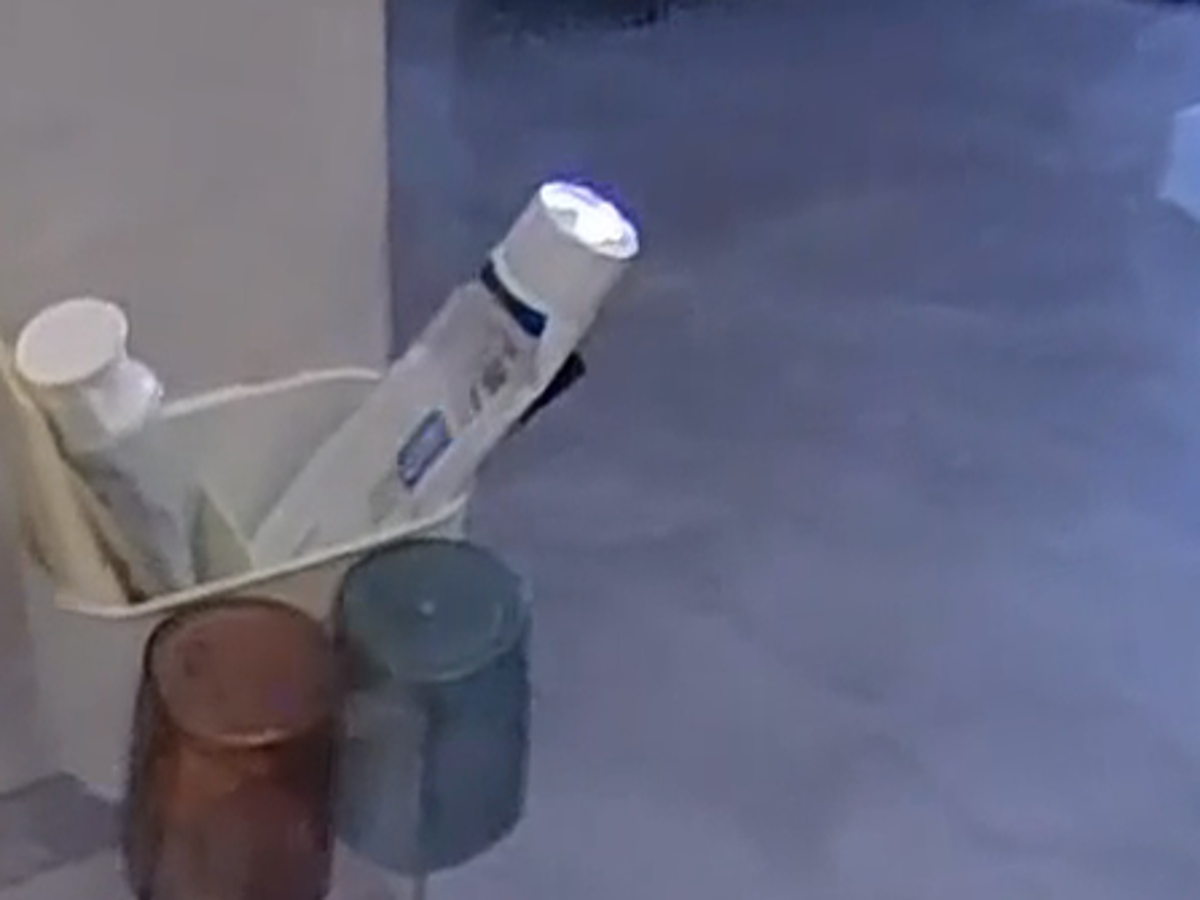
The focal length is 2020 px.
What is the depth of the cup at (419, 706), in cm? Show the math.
Edge pixels: (432, 538), (432, 873)
True span ≈ 9.8 cm
Span in the image = 873 - 538 = 335 px
Distance = focal length × true span / span in the image = 2020 × 9.8 / 335 = 59.1 cm
